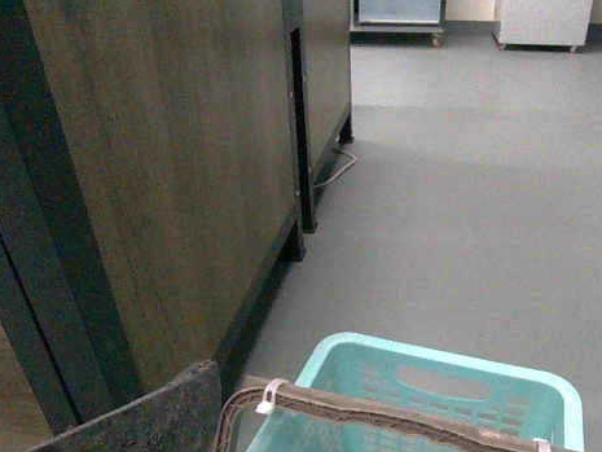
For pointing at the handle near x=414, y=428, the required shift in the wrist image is down.
